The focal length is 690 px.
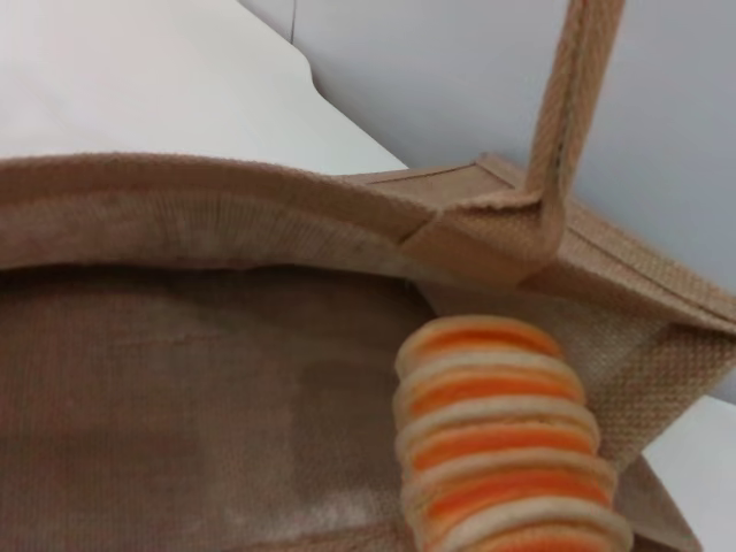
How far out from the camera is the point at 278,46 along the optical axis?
0.568m

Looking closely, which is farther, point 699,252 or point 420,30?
point 420,30

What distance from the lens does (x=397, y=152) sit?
0.521 metres

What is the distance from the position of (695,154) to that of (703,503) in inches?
6.71

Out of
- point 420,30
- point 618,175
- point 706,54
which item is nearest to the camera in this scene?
point 706,54

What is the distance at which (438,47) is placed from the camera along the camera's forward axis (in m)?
0.451

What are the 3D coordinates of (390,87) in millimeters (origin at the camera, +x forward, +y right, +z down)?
(502, 10, -136)

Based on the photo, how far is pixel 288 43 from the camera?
0.574m

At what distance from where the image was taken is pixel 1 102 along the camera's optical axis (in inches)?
17.86

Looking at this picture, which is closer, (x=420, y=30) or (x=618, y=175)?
(x=618, y=175)

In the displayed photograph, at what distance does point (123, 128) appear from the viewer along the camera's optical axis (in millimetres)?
457

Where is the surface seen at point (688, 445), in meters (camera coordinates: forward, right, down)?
(0.357, 0.158, 0.085)

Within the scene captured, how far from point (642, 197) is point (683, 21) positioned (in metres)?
0.093

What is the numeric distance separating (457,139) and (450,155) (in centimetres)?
1.4

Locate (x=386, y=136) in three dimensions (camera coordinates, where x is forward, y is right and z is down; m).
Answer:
(0.523, 0.008, -0.106)

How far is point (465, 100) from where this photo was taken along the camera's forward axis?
0.450 m

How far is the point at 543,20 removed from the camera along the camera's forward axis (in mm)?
386

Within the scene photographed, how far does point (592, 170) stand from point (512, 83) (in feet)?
0.235

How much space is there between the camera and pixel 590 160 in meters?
0.400

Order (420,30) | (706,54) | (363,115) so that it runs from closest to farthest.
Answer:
(706,54) < (420,30) < (363,115)

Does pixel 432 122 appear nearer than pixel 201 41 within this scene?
Yes

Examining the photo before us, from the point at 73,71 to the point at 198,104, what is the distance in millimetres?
90

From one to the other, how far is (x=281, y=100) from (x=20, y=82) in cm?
17.5
